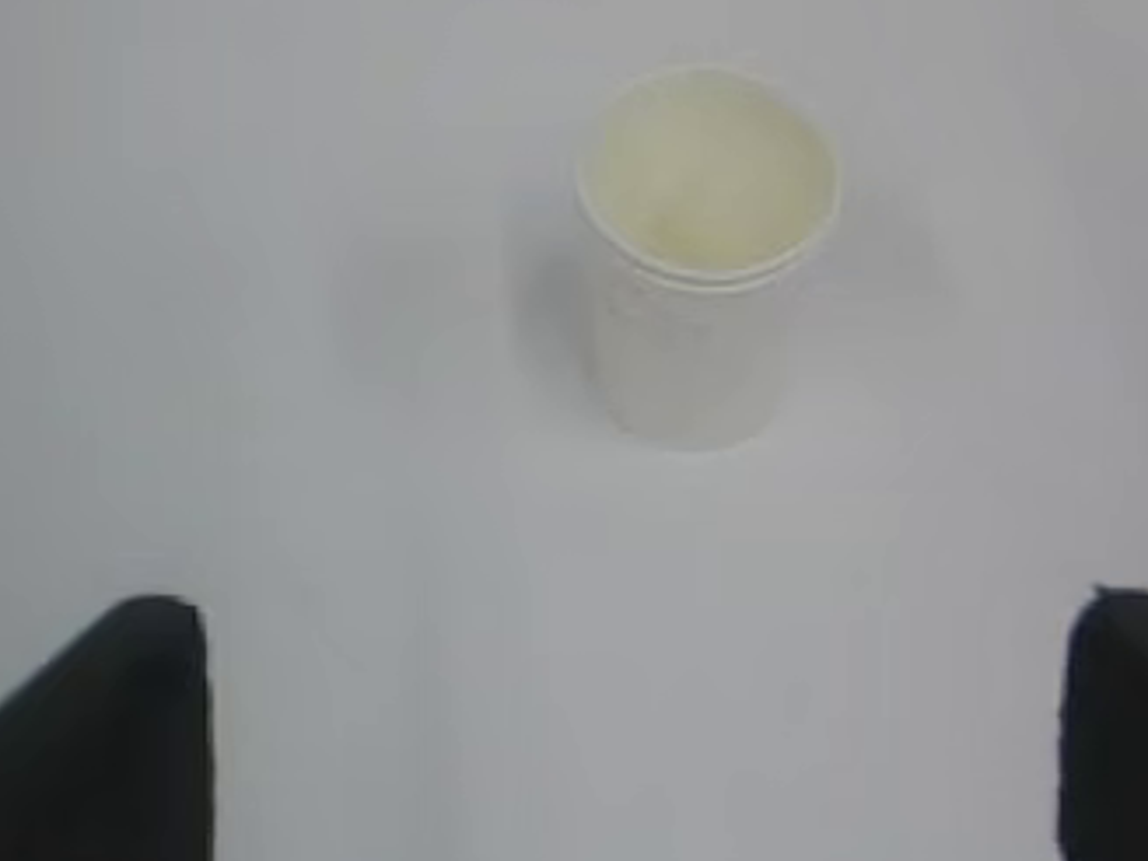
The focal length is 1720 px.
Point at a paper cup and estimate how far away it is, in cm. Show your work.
Location: (712, 183)
Opposite edges: (637, 434), (740, 74)
Apparent size = sqrt((740 - 637)^2 + (434 - 74)^2) = 374 px
Real size: about 10.4 cm
Distance from the camera = focal length * real size / apparent size = 1720 * 10.4 / 374 = 47.8 cm
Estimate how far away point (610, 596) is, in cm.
45.2
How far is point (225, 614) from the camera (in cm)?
44.3
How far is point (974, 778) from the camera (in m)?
0.420
